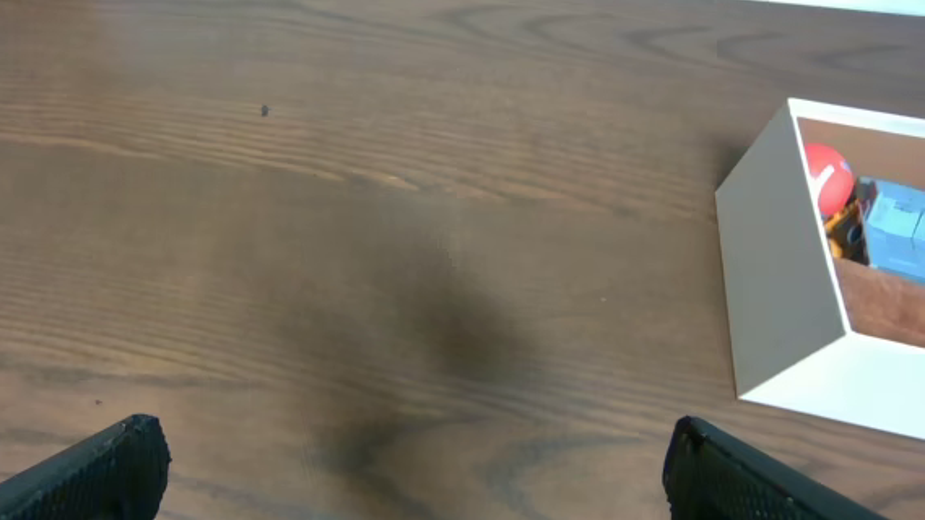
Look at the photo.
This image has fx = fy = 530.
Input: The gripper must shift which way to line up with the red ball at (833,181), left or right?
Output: right
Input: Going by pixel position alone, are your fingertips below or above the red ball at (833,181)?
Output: below
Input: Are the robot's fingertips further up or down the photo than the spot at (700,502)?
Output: up
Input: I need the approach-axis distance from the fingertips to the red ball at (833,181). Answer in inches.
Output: about 10.7 in
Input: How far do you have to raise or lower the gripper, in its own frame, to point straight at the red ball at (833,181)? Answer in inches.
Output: 1.5 in down
